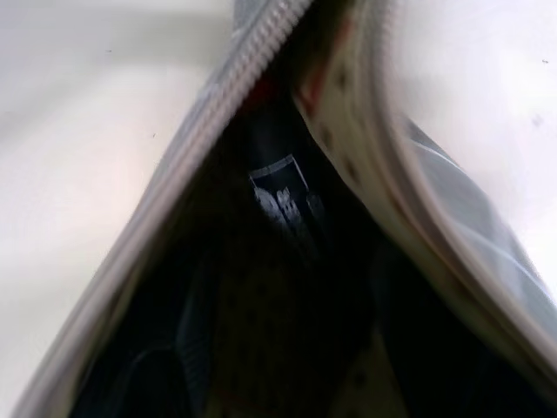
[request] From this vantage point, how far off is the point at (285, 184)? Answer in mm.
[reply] ~107 mm.
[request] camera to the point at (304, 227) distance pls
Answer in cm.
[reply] ~11.0 cm.
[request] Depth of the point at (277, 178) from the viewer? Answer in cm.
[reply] ~10.6 cm.
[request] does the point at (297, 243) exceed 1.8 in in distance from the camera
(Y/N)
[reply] Y.
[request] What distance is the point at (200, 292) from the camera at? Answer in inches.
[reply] ~2.7 in.
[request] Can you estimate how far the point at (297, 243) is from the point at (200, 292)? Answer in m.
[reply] ~0.049 m.
